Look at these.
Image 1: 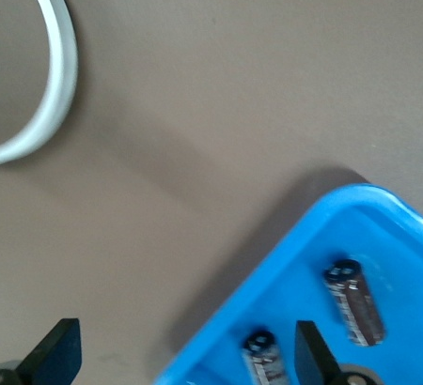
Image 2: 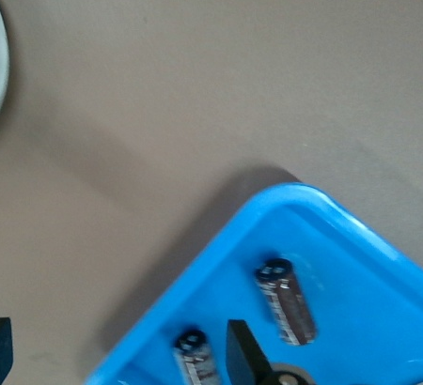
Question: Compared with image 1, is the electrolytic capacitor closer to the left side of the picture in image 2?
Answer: Yes.

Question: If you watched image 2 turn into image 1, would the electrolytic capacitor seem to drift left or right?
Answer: Right.

